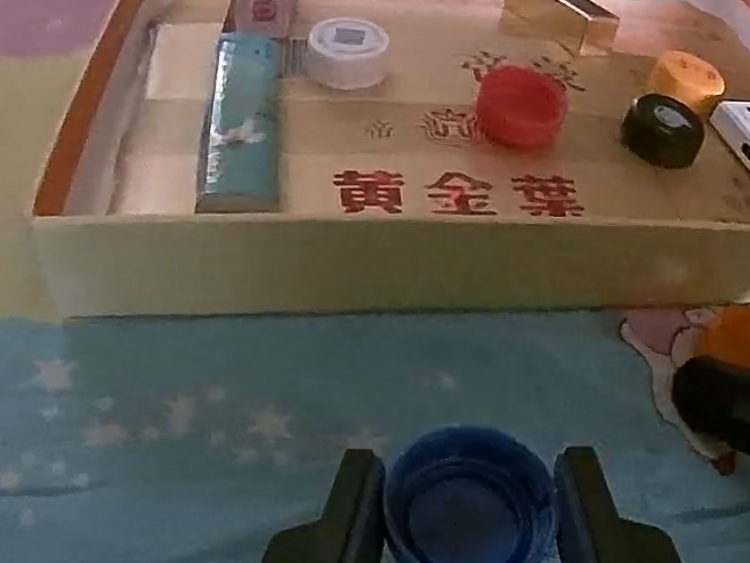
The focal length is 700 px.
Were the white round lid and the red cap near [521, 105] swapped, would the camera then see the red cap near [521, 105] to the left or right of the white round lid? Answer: left
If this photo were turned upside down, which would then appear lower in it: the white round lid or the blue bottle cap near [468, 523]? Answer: the white round lid
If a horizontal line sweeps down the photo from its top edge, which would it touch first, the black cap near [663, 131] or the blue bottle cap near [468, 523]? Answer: the black cap
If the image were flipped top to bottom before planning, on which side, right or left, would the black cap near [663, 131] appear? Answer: right
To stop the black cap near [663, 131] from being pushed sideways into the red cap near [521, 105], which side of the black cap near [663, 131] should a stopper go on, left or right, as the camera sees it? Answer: left
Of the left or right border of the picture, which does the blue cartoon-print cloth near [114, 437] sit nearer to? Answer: left
